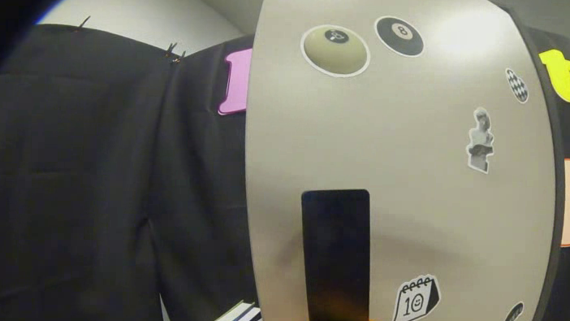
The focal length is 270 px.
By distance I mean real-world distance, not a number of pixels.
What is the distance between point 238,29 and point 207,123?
6.730ft

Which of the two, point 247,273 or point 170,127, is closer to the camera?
point 247,273

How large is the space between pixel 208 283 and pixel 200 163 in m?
0.438

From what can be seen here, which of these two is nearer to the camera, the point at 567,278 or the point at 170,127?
the point at 567,278

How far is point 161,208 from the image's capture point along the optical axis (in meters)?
0.877

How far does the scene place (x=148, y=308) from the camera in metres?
0.714

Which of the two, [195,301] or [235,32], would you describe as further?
[235,32]

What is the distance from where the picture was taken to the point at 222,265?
75.0cm

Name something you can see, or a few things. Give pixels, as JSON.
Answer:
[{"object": "cabinet door", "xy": [441, 158]}]

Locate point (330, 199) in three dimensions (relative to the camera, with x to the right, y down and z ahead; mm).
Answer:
(19, 19, 111)

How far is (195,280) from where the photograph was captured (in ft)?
2.528

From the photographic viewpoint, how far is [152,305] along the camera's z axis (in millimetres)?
731

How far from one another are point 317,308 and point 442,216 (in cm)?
10.8

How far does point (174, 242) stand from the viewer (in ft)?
2.711

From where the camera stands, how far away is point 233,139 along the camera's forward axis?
0.828m

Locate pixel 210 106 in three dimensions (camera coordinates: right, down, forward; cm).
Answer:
(-26.5, -22.2, 90.3)

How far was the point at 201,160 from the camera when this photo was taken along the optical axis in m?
0.859

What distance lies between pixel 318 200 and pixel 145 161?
96.4cm
